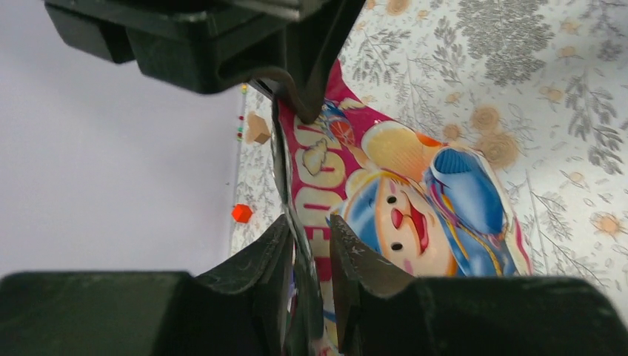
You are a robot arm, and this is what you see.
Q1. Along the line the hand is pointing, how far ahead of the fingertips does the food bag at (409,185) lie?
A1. Looks like 4.5 cm.

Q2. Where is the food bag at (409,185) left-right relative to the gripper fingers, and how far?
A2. 6.1 cm to the right to line up with the food bag at (409,185).

